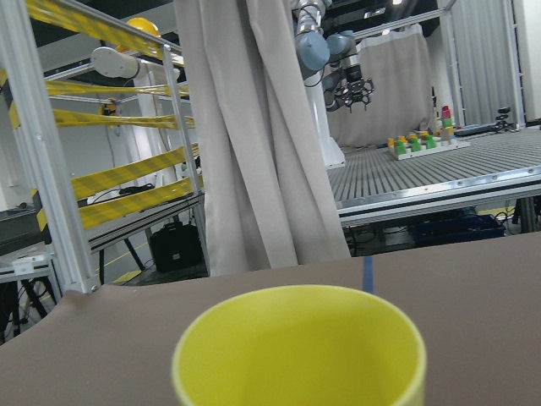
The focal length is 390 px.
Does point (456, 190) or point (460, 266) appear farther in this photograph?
point (456, 190)

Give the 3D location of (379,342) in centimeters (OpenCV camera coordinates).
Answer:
(3.8, 4.9, 13.9)

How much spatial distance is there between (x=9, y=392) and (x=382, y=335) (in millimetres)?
341

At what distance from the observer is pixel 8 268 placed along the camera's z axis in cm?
136.4

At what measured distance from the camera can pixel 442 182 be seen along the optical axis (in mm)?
1012

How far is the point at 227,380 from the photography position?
14.4 cm

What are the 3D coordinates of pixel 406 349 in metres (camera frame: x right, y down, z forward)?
(0.043, 0.046, 0.125)

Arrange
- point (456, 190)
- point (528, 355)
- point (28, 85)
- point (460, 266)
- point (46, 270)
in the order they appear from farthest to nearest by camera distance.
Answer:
1. point (46, 270)
2. point (456, 190)
3. point (28, 85)
4. point (460, 266)
5. point (528, 355)

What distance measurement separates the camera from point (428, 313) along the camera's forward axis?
1.009 ft

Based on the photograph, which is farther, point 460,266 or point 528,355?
point 460,266

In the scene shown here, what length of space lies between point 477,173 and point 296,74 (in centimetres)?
53.8

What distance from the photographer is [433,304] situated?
1.049 feet

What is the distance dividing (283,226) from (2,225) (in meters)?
1.261

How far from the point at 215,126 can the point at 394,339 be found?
965mm

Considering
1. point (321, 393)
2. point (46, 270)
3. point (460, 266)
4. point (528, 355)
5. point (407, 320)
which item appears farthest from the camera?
point (46, 270)

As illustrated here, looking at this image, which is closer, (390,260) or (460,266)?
(460,266)

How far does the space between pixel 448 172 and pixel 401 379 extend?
116.2 cm

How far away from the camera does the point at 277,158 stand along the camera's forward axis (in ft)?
3.358

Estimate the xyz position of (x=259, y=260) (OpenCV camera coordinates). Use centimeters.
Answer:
(-3.0, 15.3, 108.3)

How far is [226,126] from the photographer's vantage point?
3.434 ft

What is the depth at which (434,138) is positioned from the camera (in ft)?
6.858

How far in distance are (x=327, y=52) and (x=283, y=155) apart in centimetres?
57.9

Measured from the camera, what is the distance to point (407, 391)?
0.360 feet
